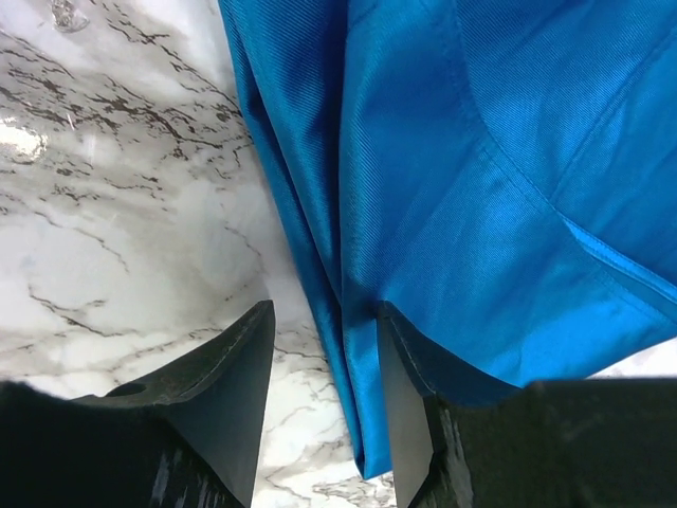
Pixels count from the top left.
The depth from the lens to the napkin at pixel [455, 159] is 14.8 cm.
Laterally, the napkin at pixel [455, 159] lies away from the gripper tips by 4.7 cm right.
